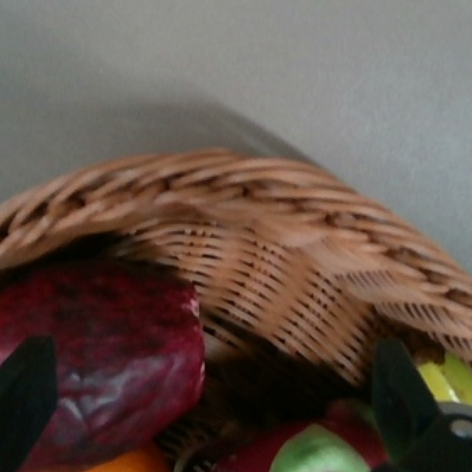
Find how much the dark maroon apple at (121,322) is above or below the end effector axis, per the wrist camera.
Up: 1.0 cm
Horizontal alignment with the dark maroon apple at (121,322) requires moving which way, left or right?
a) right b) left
b
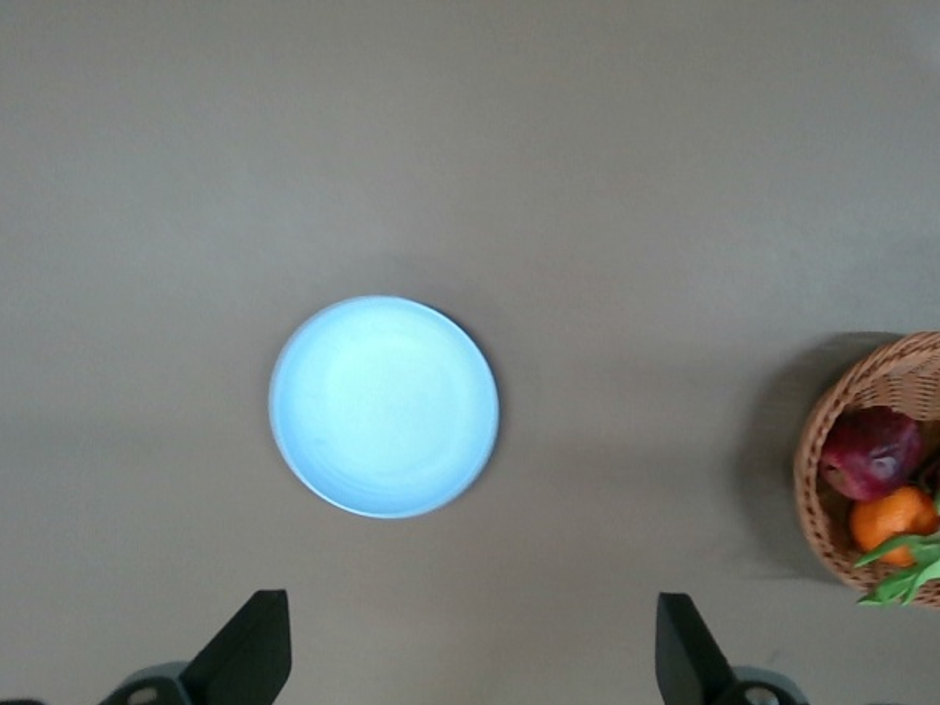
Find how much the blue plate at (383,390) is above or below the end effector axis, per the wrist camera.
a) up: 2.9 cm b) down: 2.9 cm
a
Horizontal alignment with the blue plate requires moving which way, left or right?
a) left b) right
a
